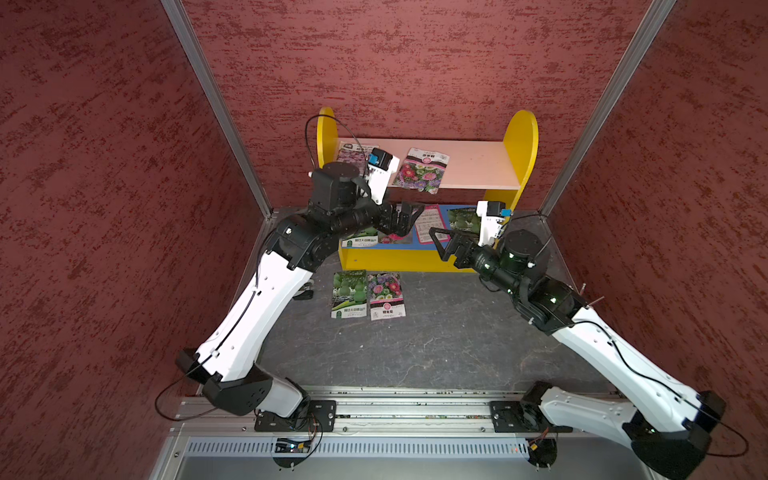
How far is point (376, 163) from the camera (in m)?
0.501
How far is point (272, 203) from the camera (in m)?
1.249
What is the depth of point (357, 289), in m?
1.000
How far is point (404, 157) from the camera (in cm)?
79.9
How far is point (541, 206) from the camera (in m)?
1.249
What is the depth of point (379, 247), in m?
0.935
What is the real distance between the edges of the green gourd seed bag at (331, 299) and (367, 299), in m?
0.117
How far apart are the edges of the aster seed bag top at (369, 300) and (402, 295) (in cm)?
11.4
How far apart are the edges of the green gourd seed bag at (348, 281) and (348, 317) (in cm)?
12.7
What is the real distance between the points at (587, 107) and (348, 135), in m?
0.779
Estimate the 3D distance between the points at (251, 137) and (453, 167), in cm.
70.7
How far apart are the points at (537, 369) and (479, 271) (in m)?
0.484
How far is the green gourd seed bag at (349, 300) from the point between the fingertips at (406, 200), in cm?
48.5
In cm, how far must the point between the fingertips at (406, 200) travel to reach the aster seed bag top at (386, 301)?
44.8
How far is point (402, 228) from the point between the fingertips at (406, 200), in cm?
10.2
